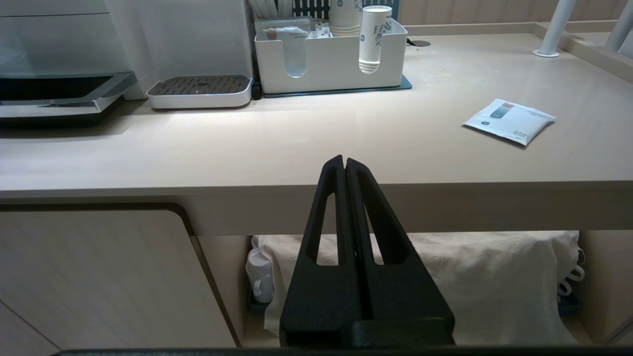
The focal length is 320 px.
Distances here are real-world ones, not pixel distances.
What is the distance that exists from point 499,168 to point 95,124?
65.3 centimetres

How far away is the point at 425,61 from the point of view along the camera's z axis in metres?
0.767

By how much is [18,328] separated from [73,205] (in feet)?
1.476

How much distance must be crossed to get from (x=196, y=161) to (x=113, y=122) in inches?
8.84

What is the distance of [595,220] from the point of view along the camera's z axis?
1.486 ft

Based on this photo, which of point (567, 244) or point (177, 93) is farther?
point (567, 244)

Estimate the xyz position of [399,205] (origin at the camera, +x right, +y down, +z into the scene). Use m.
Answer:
(0.113, 0.031, 0.435)

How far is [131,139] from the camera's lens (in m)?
0.517

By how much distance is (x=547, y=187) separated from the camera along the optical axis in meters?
0.412

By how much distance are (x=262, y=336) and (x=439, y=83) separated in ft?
2.265

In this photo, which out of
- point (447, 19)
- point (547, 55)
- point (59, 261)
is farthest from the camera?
point (447, 19)

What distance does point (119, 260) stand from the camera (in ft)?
1.687

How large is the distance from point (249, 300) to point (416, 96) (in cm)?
59.2

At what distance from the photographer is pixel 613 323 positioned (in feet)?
2.225

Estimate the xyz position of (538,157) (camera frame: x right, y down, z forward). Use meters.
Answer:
(0.313, -0.035, 0.446)

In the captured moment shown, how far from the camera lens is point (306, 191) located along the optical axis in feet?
1.375

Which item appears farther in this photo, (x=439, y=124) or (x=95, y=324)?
(x=95, y=324)

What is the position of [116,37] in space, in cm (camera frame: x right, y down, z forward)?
(-34.3, -25.0, 55.1)

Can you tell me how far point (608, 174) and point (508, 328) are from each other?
46.2 cm

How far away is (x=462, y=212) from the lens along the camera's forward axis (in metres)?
0.443

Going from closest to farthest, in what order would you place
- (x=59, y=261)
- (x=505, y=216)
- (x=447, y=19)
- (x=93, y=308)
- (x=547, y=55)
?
(x=505, y=216), (x=59, y=261), (x=93, y=308), (x=547, y=55), (x=447, y=19)

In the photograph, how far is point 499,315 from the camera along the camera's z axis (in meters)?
0.722

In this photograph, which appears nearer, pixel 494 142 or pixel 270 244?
pixel 494 142
